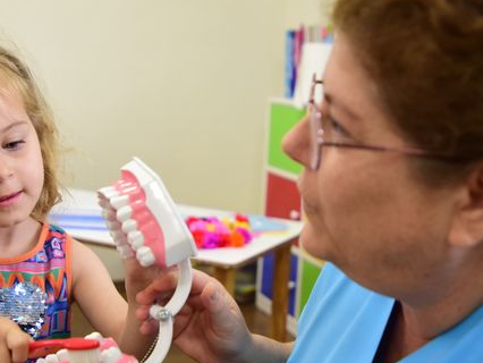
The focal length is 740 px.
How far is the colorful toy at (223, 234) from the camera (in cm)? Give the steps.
Edges: (191, 233), (251, 231)
Real span: about 19.5 cm
Span in pixels = sqrt((251 - 191)^2 + (233 - 231)^2) = 60 px
Depth = focal length * real span / span in pixels = 740 * 19.5 / 60 = 240.5 cm
